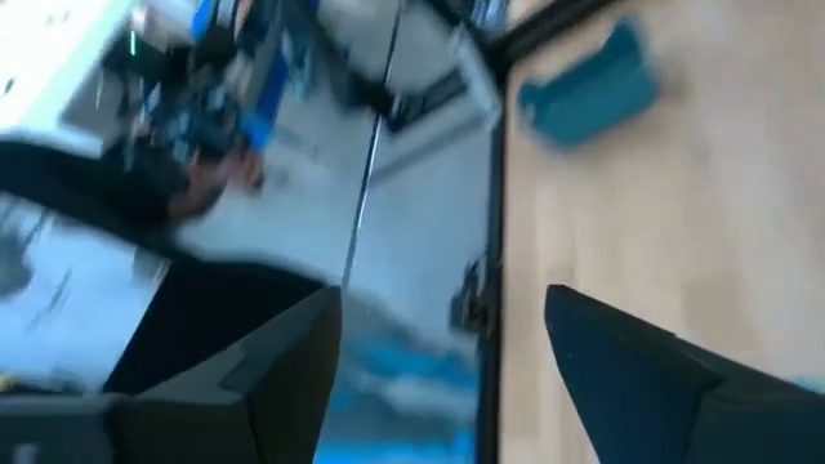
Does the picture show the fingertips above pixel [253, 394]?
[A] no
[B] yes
[B]
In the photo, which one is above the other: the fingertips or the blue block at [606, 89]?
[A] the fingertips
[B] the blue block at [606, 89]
[B]
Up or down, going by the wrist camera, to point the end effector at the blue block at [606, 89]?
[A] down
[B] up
[B]
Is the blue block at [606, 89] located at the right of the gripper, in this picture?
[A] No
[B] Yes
[B]
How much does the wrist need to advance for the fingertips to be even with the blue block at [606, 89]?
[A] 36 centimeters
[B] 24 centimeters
[A]
